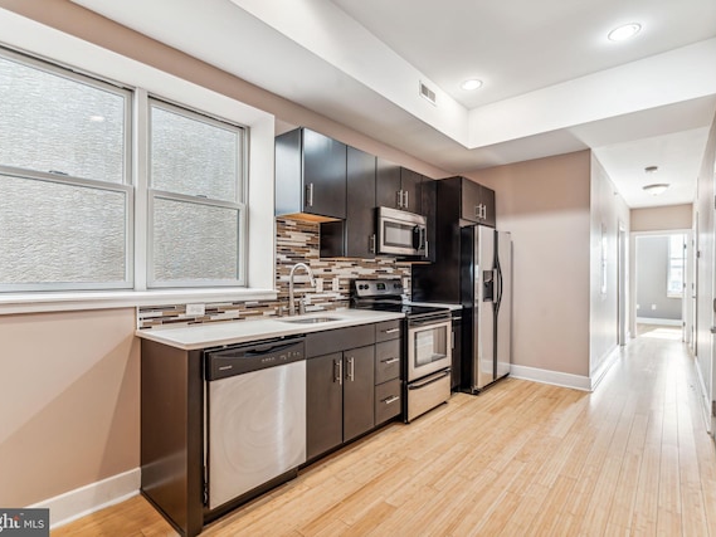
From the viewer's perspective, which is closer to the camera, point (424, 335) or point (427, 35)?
point (427, 35)

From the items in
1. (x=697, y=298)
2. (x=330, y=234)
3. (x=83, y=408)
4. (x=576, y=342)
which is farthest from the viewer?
(x=697, y=298)

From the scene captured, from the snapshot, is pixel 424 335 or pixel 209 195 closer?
pixel 209 195

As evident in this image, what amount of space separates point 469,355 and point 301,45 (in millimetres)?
3168

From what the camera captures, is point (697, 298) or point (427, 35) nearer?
point (427, 35)

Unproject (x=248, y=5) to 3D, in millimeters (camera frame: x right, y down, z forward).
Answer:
(-566, -1364, 2027)

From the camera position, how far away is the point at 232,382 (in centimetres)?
197

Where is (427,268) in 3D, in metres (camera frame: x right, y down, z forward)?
(0.78, 0.00, 4.34)

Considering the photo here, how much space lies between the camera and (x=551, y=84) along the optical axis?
351cm

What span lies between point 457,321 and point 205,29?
126 inches

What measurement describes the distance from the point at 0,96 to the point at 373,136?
267cm

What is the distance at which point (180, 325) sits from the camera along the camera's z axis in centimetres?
241

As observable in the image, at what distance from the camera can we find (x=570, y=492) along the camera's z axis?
2.20 meters

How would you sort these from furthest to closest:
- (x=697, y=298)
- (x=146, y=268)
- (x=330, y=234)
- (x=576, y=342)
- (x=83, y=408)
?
(x=697, y=298) > (x=576, y=342) > (x=330, y=234) > (x=146, y=268) > (x=83, y=408)

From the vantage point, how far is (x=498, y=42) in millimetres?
2868

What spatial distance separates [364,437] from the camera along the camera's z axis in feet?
9.62

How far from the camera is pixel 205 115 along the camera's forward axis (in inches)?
111

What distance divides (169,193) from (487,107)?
3.11 metres

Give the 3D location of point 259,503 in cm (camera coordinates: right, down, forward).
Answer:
(-53, 127, 210)

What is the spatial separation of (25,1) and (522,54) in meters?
3.12

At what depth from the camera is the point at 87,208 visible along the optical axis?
7.44ft

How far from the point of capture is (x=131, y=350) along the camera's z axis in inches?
87.2

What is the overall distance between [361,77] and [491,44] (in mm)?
1051
